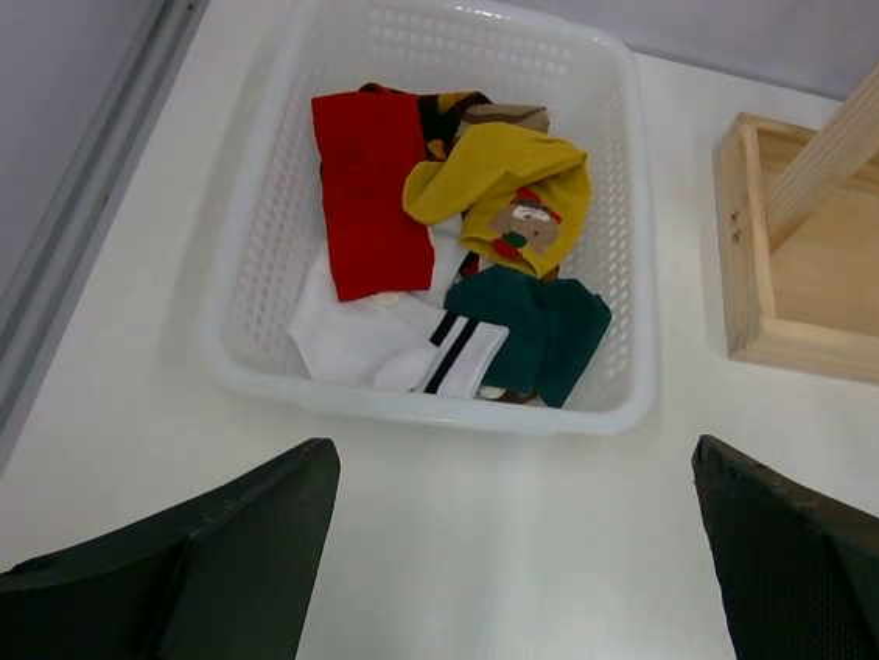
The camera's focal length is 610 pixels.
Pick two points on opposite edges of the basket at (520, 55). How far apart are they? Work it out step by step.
Actual size ≈ 27.1 cm
Edge pixels: (233, 188), (652, 234)
Size in pixels = sqrt((652 - 233)^2 + (234 - 188)^2) = 422 px
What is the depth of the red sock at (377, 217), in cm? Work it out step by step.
Actual size ≈ 14.8 cm
Edge pixels: (363, 94), (386, 290)
Size in pixels = sqrt((386 - 363)^2 + (290 - 94)^2) = 197 px
Distance = focal length * actual size / size in pixels = 610 * 14.8 / 197 = 45.8 cm
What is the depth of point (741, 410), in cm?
49.3
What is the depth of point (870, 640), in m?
0.07
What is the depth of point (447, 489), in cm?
42.3
